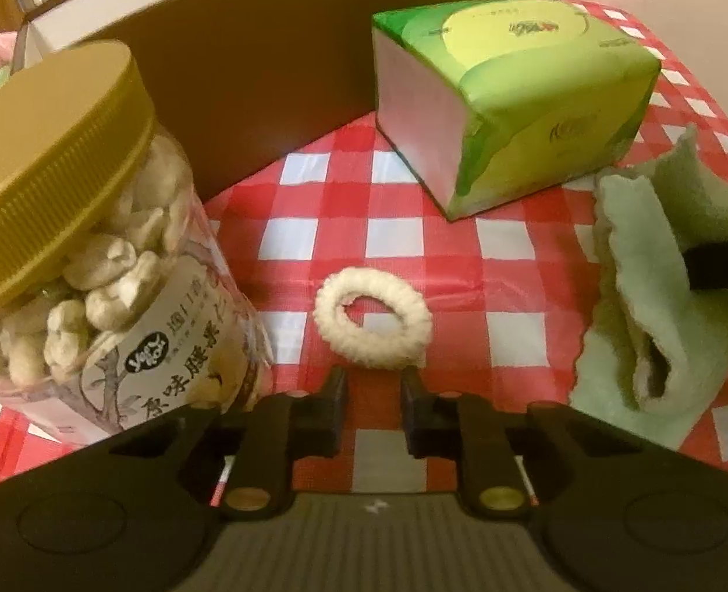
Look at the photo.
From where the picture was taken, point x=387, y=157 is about 10 in away.
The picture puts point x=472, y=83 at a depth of 6 in.
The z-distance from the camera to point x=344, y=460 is 6 in.
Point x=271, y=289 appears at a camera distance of 8 in.
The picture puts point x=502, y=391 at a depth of 7 in.
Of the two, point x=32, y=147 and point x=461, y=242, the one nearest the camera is point x=32, y=147.
